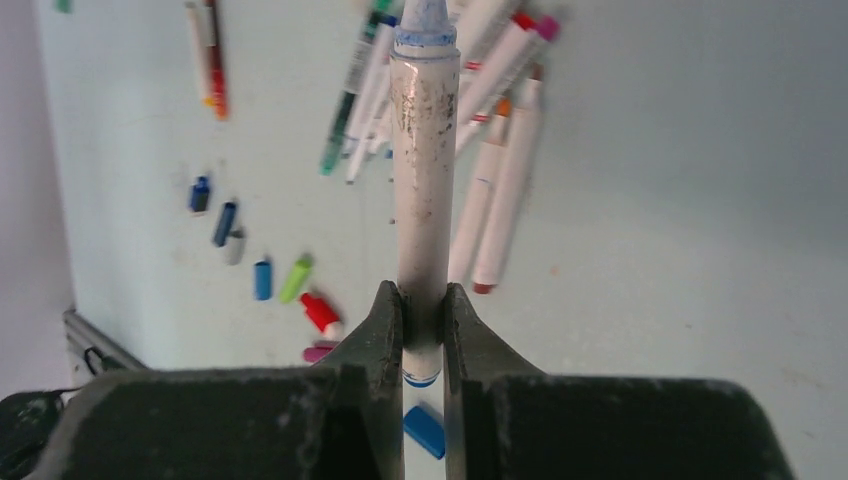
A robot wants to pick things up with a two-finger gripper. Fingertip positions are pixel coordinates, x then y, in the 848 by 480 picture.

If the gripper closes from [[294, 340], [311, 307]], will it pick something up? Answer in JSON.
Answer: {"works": false, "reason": "finger_hits_object"}

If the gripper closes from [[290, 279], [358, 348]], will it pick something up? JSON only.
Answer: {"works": false, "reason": "blocked"}

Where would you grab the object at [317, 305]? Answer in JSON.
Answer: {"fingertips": [[311, 331], [338, 292]]}

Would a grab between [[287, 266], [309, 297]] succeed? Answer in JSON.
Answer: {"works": false, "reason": "blocked"}

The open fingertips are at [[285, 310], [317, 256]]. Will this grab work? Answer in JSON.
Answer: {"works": true}

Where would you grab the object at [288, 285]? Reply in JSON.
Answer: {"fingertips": [[281, 315], [317, 243]]}

